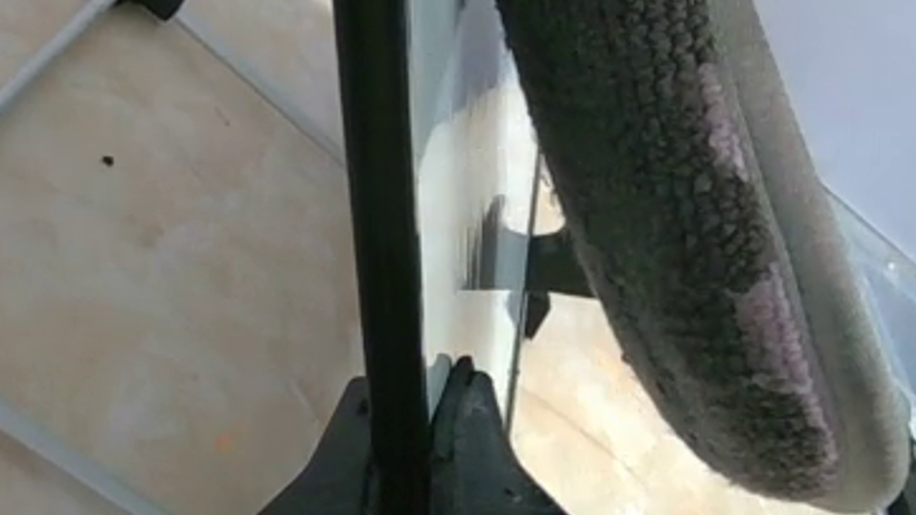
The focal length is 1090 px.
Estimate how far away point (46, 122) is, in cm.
26.5
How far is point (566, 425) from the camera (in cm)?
35.2
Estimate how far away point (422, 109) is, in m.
0.095
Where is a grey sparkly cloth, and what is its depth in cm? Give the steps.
Position in the image: (705, 233)
Edges: (539, 127), (765, 45)
Span in pixels = sqrt((765 - 539)^2 + (127 - 45)^2) = 240 px
Physical span ≈ 2.6 cm
Distance = focal length * physical span / span in pixels = 1090 * 2.6 / 240 = 11.8 cm
